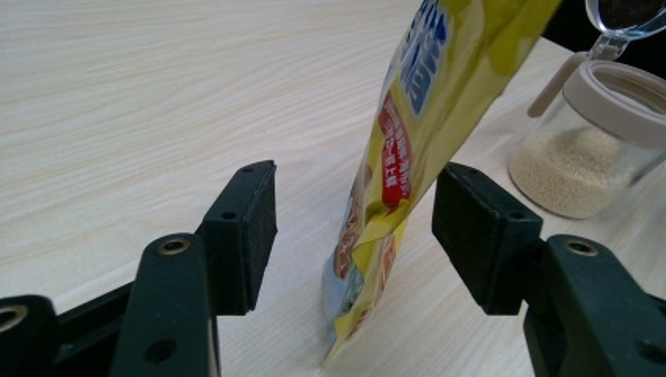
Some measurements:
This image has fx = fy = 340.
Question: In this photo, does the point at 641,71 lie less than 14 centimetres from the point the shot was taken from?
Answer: nope

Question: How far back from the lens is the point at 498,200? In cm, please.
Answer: 8.3 centimetres

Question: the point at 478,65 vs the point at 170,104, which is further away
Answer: the point at 170,104

